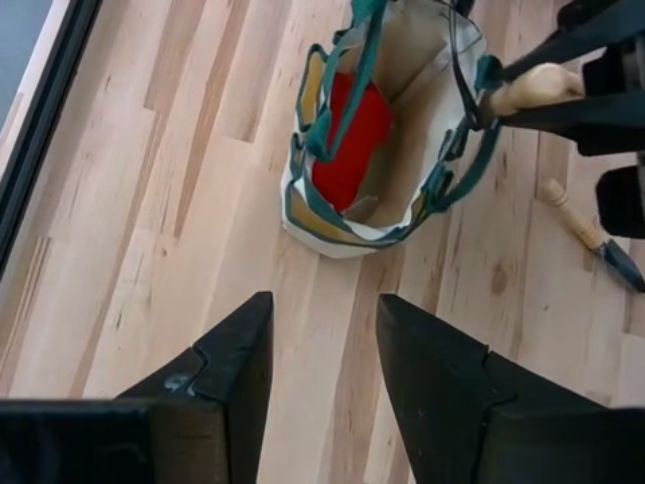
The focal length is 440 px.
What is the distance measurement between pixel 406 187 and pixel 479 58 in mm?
127

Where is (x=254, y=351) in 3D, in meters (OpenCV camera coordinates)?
(-0.012, 0.019, 0.075)

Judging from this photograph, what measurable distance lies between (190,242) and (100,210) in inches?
3.48

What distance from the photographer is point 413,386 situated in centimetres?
8.5

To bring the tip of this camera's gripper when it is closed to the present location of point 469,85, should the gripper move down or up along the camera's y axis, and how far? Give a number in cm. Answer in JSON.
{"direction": "up", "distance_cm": 14.3}

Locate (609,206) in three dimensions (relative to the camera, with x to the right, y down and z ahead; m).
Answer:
(0.172, -0.021, 0.274)

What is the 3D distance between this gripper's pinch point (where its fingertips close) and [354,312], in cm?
33.1

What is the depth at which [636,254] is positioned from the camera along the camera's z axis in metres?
0.529

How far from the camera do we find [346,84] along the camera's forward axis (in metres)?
0.361

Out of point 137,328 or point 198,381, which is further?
point 137,328

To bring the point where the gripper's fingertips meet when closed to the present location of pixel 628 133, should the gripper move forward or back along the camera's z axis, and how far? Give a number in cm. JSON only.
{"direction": "forward", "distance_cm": 13.0}

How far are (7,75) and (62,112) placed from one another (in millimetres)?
1092

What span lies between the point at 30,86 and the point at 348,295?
36.2 centimetres

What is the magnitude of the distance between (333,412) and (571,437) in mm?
394

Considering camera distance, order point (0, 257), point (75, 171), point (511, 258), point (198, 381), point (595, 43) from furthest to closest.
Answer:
point (511, 258)
point (75, 171)
point (0, 257)
point (595, 43)
point (198, 381)

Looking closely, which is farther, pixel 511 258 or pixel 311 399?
pixel 511 258

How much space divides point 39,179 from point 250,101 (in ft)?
0.712

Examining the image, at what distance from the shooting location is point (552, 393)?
0.063 meters

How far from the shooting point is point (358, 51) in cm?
34.5

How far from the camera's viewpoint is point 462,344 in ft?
0.258

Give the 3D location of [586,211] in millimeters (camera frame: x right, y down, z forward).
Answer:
(305, -35, 525)

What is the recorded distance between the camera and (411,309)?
9.6cm

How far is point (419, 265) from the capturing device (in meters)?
0.462

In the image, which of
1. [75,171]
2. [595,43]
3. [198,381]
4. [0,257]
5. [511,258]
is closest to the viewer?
[198,381]

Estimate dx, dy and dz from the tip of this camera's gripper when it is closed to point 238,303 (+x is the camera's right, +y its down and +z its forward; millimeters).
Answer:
(-82, 38, 300)

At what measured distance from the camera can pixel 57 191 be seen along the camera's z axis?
38.6cm

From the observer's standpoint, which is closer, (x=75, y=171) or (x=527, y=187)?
(x=75, y=171)
